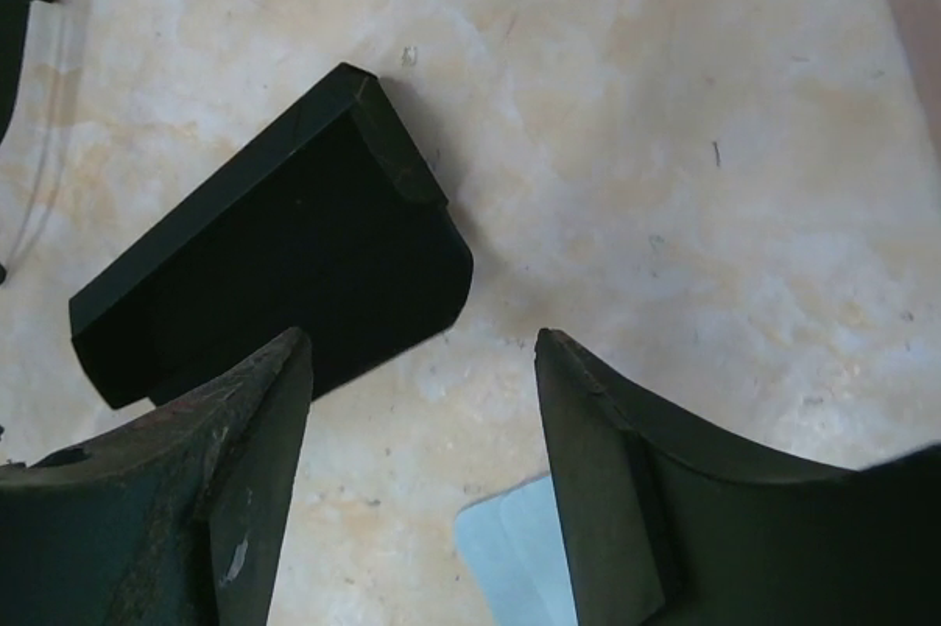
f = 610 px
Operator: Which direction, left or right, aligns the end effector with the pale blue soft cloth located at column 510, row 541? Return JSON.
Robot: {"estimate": "right"}
